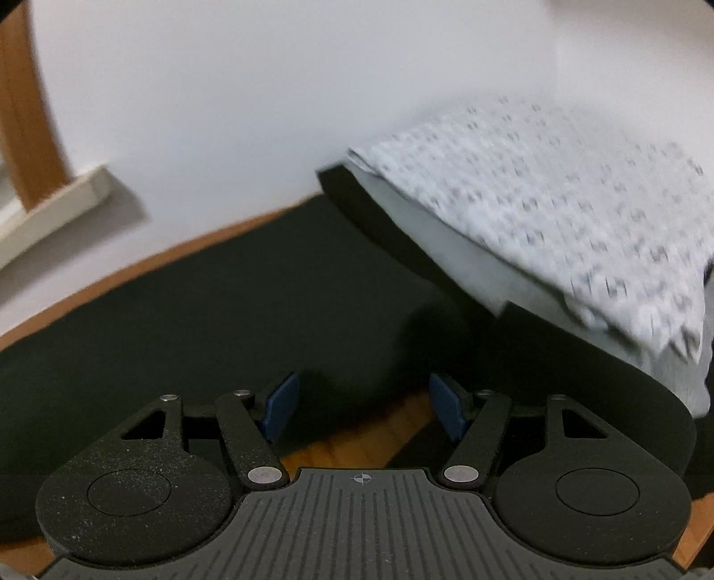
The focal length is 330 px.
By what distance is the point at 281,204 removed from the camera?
1.058 feet

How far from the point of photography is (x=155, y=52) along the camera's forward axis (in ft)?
0.607

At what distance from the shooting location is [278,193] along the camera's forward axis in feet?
1.034

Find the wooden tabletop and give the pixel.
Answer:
(371, 440)

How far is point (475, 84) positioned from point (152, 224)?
14.63 inches

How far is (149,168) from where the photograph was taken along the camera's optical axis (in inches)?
9.70

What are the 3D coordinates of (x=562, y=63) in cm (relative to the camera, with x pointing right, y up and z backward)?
(26.6, 31.0, -30.4)

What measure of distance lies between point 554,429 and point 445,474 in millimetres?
32

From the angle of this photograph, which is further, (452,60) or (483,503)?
(452,60)

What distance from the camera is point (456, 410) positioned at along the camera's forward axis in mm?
92

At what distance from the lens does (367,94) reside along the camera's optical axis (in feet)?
0.935

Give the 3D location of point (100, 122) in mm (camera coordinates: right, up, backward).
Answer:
(-234, 155, -198)

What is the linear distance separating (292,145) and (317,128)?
0.096 feet

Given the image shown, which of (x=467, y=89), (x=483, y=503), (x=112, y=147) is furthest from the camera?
(x=467, y=89)

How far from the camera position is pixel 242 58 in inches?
8.77

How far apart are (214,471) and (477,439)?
0.186 ft

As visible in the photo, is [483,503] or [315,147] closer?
[483,503]

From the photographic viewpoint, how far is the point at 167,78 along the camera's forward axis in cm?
20.6
